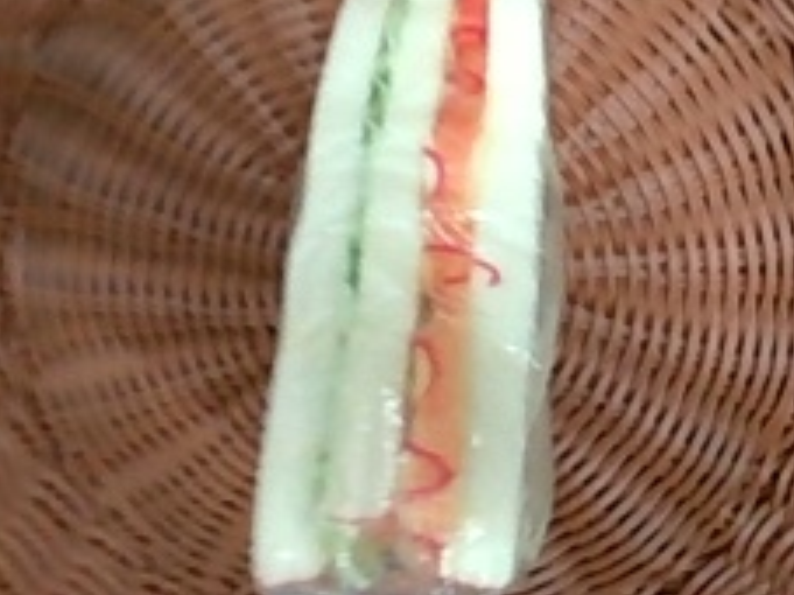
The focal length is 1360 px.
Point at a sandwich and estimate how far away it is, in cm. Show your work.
Pixel: (417, 313)
Edge pixels: (285, 293), (558, 307)
Span in the image = sqrt((558 - 285)^2 + (307 - 293)^2) = 273 px
Actual span: about 5.4 cm
Distance from the camera = focal length * actual span / span in the image = 1360 * 5.4 / 273 = 26.9 cm
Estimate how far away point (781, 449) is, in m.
0.352
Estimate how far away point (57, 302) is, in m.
0.361
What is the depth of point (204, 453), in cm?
36.2
